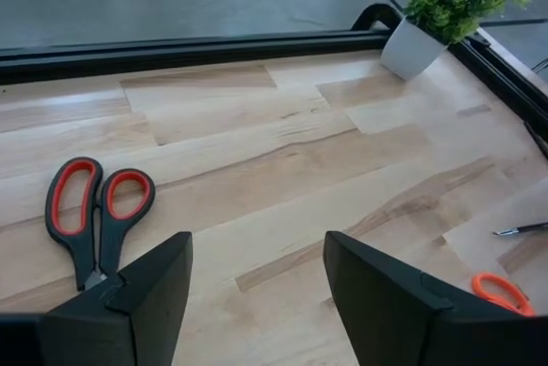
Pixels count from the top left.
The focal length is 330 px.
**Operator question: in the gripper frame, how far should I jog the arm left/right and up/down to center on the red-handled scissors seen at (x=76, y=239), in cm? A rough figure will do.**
Left by 12 cm and down by 5 cm.

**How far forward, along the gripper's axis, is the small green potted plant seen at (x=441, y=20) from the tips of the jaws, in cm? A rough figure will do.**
35 cm.

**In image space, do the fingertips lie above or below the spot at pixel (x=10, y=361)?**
Above.

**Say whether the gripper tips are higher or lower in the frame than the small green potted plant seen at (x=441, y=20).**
Lower.

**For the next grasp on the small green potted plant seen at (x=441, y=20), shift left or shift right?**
Right.

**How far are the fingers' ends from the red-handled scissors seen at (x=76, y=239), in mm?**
161 mm.

